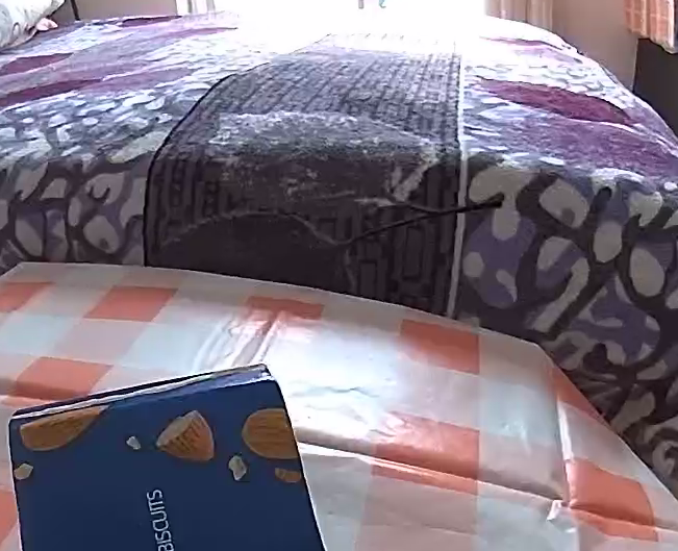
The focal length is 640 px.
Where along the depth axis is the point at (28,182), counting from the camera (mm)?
Along the camera's viewing axis, the point at (28,182) is 559 mm out.
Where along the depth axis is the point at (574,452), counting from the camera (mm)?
Along the camera's viewing axis, the point at (574,452) is 357 mm out.
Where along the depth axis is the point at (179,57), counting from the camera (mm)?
Along the camera's viewing axis, the point at (179,57) is 997 mm out.
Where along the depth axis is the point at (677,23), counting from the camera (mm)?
Along the camera's viewing axis, the point at (677,23) is 1588 mm out.
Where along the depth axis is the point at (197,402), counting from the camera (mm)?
Along the camera's viewing axis, the point at (197,402) is 118 mm out.
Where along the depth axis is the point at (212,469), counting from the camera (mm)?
Along the camera's viewing axis, the point at (212,469) is 109 mm out.
